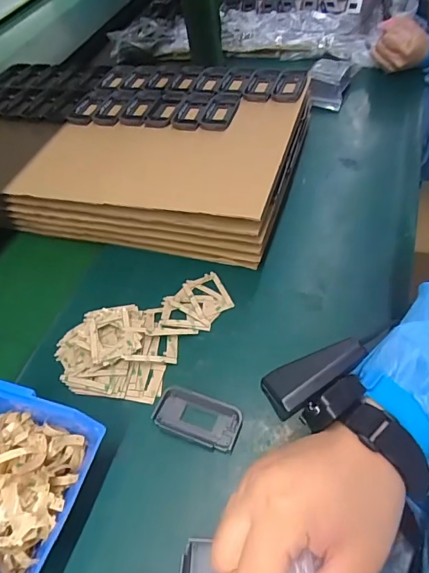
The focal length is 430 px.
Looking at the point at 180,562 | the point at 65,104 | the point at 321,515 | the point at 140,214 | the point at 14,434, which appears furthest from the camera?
the point at 65,104

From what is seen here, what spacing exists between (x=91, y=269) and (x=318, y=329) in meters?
0.290

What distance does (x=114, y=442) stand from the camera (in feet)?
1.245

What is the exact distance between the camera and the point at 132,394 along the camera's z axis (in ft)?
1.327

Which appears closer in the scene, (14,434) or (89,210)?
(14,434)

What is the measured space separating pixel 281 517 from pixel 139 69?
0.640 metres

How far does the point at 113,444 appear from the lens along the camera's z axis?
0.379 m

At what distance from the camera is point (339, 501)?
23.0 cm

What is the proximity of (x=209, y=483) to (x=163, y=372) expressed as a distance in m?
0.110

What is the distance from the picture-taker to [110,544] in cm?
33.4

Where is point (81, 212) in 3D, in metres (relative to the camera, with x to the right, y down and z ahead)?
(-0.155, -0.087, 0.504)

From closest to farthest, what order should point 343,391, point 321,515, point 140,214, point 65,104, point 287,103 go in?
point 321,515 → point 343,391 → point 140,214 → point 287,103 → point 65,104

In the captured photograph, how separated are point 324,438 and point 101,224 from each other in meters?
0.356

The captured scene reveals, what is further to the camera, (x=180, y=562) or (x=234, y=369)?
(x=234, y=369)

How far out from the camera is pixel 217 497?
0.344 m

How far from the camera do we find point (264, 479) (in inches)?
9.64

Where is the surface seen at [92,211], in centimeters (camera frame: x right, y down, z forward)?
(-14.0, -8.7, 49.6)

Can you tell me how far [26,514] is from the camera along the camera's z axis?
1.040 ft

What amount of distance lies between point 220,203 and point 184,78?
202 mm

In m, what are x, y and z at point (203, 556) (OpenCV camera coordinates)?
(-0.008, 0.196, 0.317)

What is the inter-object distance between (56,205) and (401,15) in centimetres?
56.3

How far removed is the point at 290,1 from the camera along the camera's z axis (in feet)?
2.796

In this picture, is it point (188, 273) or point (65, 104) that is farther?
point (65, 104)
